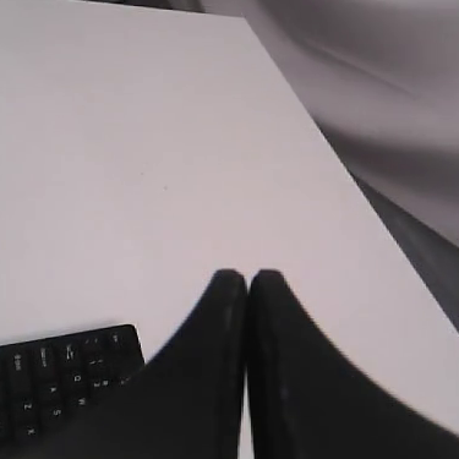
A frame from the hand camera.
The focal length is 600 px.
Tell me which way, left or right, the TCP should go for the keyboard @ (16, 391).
Left.
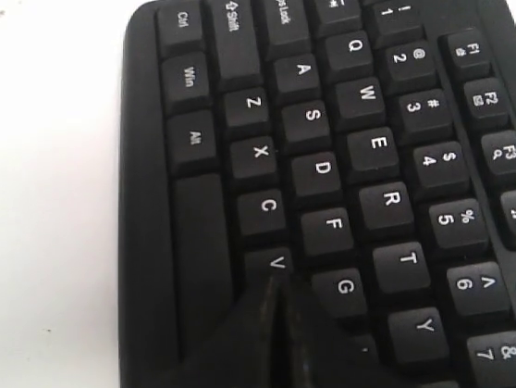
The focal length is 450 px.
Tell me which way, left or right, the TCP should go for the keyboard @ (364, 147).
Right.
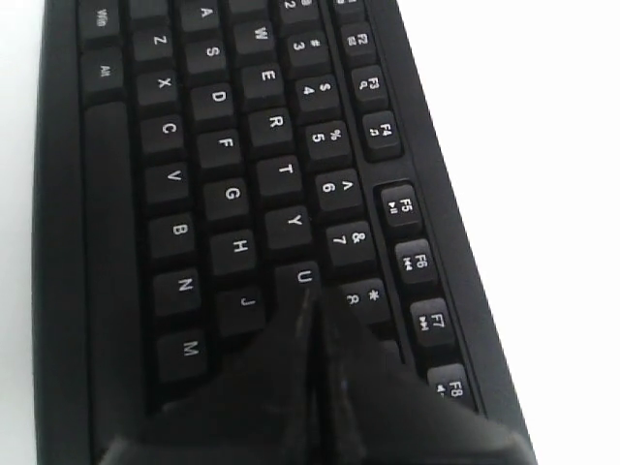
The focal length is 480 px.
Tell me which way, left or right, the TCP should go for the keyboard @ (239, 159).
Left.
